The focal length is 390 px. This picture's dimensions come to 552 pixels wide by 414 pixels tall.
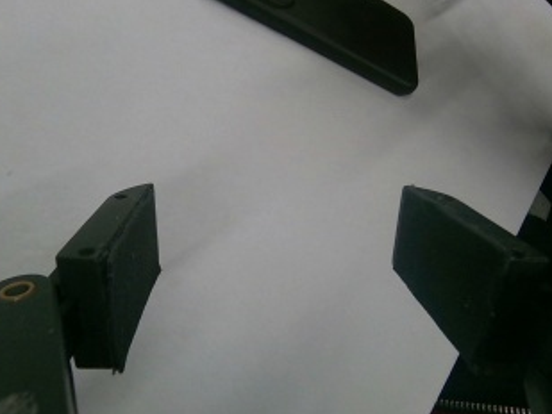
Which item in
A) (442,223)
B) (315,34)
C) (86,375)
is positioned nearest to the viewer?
(442,223)

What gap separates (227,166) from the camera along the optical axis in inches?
7.05

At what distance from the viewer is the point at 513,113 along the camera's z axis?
33.8cm

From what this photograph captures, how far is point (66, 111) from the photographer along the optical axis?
0.150 meters

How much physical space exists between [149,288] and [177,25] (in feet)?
0.508

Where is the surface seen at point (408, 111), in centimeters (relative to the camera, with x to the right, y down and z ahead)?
(8.7, -6.3, 26.6)

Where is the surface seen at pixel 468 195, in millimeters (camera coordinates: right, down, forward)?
(124, -8, 265)

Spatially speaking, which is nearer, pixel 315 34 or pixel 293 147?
pixel 293 147

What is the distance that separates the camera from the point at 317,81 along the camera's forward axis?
23.3cm

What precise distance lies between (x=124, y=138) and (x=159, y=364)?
0.092 m

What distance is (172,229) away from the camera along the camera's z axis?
0.508 ft

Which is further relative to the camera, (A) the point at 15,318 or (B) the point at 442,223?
(B) the point at 442,223

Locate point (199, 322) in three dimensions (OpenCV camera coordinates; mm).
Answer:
(-30, 44, 147)

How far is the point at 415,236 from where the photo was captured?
0.332 ft

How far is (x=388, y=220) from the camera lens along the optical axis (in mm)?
219

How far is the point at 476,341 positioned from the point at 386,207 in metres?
0.145

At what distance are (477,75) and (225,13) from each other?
22.6cm

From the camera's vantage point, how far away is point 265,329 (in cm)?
15.9

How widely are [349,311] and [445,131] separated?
0.531 feet

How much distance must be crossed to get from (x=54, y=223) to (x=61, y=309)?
8.2cm

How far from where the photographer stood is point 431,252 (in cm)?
9.5

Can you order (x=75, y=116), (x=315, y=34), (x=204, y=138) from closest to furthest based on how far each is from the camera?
(x=75, y=116) → (x=204, y=138) → (x=315, y=34)
